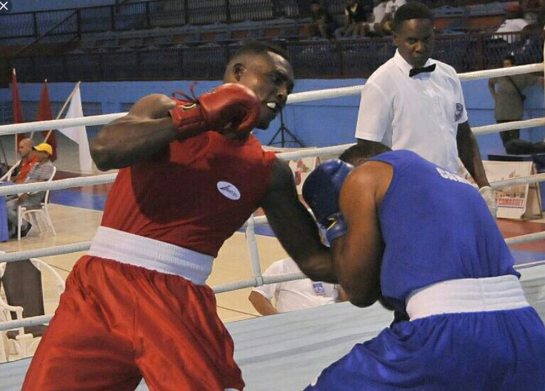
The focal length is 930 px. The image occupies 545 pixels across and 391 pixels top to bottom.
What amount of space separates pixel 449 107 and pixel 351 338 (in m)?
1.00

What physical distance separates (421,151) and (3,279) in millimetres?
3233

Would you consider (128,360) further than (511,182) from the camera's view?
No

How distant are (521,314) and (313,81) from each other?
12.3m

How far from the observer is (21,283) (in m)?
5.76

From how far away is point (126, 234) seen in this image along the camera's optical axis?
7.26 ft

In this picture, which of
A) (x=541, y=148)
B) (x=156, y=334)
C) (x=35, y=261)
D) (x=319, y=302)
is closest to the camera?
(x=156, y=334)

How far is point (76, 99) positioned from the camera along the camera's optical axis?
13.4 metres

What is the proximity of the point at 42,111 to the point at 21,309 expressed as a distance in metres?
8.68

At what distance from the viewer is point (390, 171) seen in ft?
6.77

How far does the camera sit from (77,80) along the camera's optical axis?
20556 millimetres

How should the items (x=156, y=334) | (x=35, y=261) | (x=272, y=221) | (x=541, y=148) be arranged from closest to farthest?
(x=156, y=334)
(x=272, y=221)
(x=35, y=261)
(x=541, y=148)

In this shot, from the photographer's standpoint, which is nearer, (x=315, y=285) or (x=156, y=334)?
(x=156, y=334)

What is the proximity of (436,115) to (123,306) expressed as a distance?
191cm

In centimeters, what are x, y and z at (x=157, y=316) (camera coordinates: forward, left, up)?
(209, 26, -27)

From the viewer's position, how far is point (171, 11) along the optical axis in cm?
2111

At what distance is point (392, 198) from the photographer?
2.04 m

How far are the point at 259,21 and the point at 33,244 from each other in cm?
948

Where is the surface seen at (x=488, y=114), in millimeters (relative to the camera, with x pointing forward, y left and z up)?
(11738, -2720, 1027)

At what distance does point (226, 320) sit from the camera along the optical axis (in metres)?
6.60

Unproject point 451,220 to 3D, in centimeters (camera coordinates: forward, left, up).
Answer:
(203, -39, -5)

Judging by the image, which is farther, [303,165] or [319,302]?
[303,165]

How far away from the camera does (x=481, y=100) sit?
1174 centimetres
